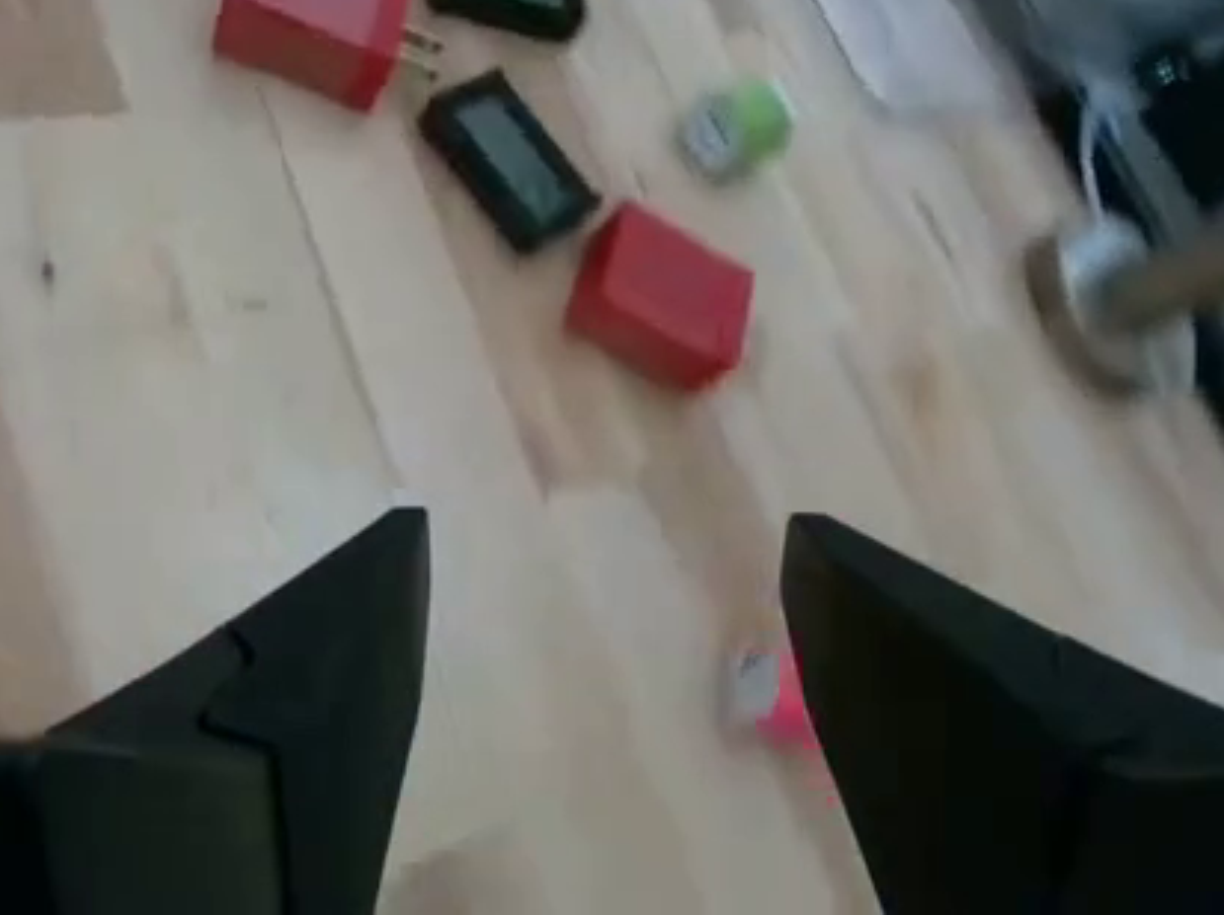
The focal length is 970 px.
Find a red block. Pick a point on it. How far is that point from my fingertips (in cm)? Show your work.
Where the fingertips would meet: at (612, 551), depth ≈ 10.9 cm
Red block: at (659, 294), depth ≈ 31.9 cm
Ahead = object depth - fingertip depth = 31.9 - 10.9 = 21.0 cm
Right of the fingertips ≈ 3.6 cm
Down from the fingertips ≈ -4.9 cm
Distance = √(ahead² + right² + down²) = √(21.0² + 3.6² + (-4.9)²) = 21.9 cm
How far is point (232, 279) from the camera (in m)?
0.280
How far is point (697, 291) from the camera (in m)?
0.326
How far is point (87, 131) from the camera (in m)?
0.277
